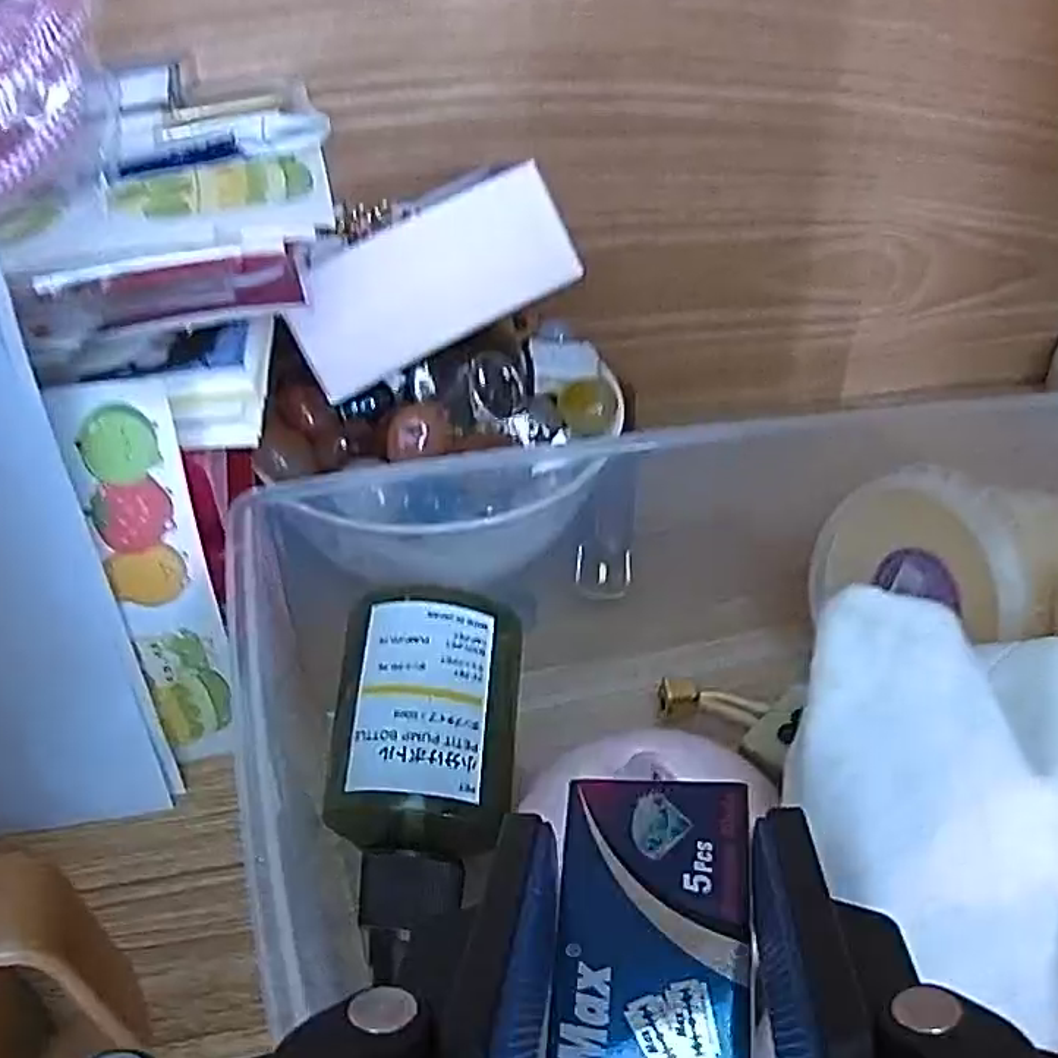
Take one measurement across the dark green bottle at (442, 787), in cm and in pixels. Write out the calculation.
True size ≈ 3.9 cm
Opposite edges: (327, 775), (512, 795)
Apparent size = sqrt((512 - 327)^2 + (795 - 775)^2) = 186 px
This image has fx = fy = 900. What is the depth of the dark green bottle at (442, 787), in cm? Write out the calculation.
Distance from the camera = focal length * true size / apparent size = 900 * 3.9 / 186 = 18.9 cm
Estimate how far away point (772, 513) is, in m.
0.237
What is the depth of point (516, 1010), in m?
0.086
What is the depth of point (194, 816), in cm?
20.3
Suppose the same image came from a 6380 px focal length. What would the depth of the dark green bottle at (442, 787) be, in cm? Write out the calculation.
Distance from the camera = focal length * true size / apparent size = 6380 * 3.9 / 186 = 133.8 cm
